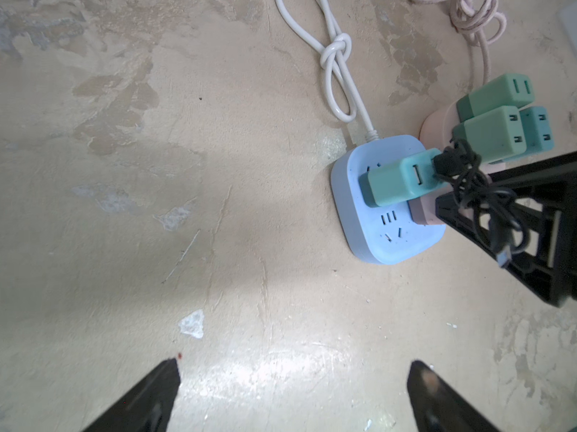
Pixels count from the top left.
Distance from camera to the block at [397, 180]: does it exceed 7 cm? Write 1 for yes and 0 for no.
1
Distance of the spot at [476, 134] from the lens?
approximately 21.9 cm
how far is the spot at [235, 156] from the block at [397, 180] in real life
approximately 12.4 cm
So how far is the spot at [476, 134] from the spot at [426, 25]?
approximately 16.6 cm
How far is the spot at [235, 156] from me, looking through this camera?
approximately 19.3 cm
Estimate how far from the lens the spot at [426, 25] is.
approximately 29.0 cm
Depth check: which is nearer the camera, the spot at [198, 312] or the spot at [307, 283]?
the spot at [198, 312]
